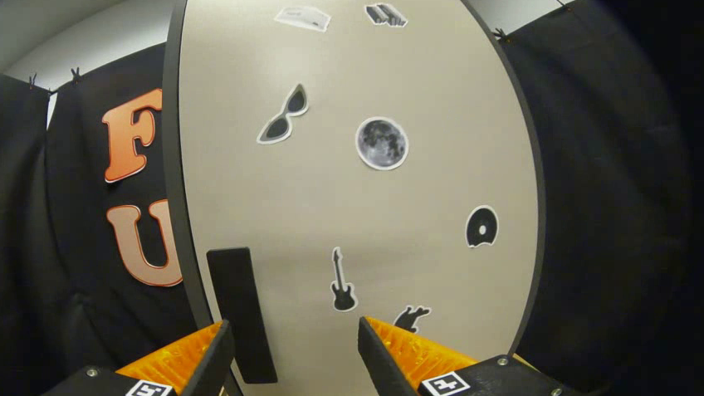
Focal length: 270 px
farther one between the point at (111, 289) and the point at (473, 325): The point at (111, 289)
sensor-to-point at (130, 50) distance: 66.7 cm
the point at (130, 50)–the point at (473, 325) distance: 138.3 cm
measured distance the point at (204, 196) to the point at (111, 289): 80.9 cm
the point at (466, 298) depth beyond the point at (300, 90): 3.6 cm
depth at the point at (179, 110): 18.0 cm
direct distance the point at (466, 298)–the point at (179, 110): 32.7 cm
